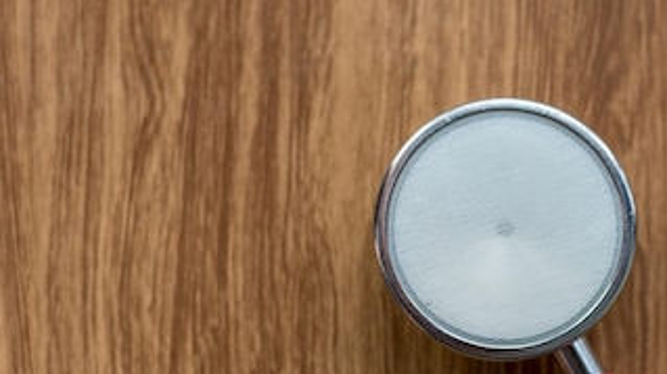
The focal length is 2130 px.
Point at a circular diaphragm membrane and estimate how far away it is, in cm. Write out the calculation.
Location: (504, 228)
Opposite edges: (389, 168), (619, 289)
Apparent size = √((619 - 389)² + (289 - 168)²) = 260 px
True size ≈ 4.5 cm
Distance from the camera = focal length × true size / apparent size = 2130 × 4.5 / 260 = 36.9 cm
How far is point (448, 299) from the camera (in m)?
0.365
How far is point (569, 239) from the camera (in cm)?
36.7
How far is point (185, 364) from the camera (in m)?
0.378
